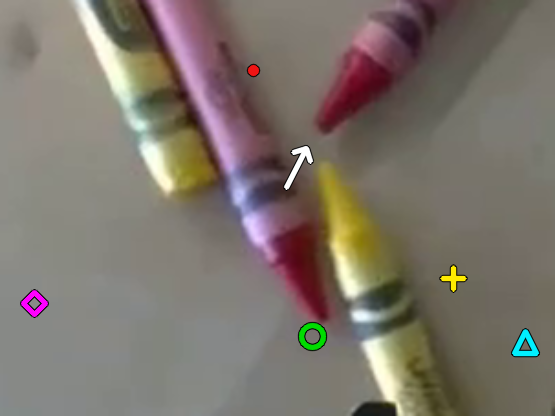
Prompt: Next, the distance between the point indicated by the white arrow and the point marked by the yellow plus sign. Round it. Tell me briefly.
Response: Approximately 3 cm.

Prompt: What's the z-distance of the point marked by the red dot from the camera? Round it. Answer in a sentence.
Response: The point marked by the red dot sits about 13 cm away.

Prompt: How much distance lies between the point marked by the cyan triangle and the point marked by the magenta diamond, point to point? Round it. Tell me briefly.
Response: About 7 cm.

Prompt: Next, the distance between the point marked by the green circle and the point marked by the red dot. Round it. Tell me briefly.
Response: Around 4 cm.

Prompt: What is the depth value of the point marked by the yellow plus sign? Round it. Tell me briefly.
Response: Maybe 13 cm.

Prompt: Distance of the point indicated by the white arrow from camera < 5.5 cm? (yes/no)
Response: no

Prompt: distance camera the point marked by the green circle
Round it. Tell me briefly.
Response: 13 cm.

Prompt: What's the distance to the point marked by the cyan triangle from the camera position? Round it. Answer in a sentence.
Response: The point marked by the cyan triangle sits about 13 cm away.

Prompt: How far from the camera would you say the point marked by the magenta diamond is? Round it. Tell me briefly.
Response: Close to 14 cm.

